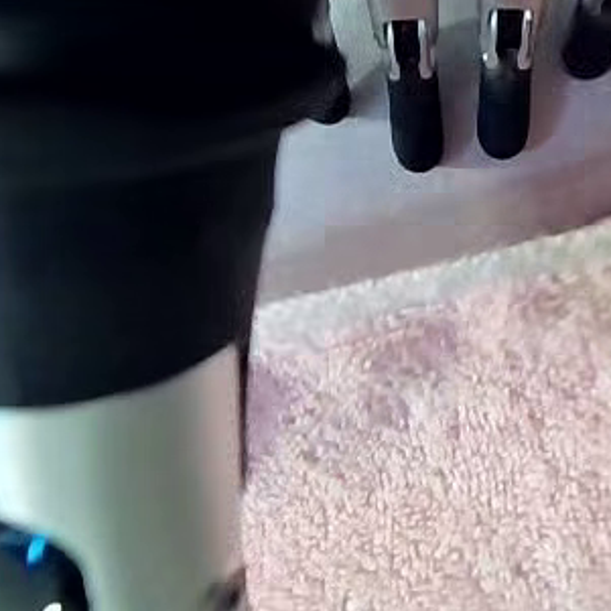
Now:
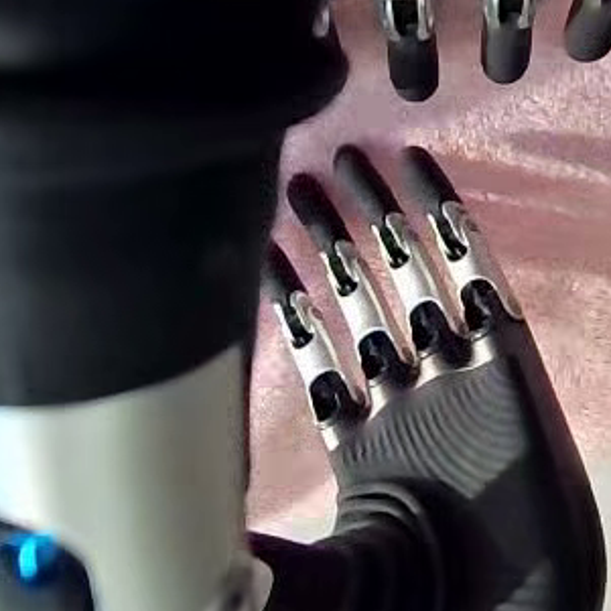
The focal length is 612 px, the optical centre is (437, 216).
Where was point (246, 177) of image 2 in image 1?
on the gripper
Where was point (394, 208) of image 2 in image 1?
moved
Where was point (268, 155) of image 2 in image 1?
on the gripper
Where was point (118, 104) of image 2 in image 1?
on the gripper
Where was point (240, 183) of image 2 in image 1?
on the gripper
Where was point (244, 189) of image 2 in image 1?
on the gripper
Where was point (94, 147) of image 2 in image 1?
on the gripper
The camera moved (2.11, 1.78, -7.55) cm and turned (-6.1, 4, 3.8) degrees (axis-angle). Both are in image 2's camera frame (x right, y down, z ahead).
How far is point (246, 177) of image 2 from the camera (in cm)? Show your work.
In image 1: it moves with the camera, so can't triangulate
Estimated depth ≈ 6.6 cm
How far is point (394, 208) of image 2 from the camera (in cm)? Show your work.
In image 1: it moved, so can't triangulate
Estimated depth ≈ 23.3 cm
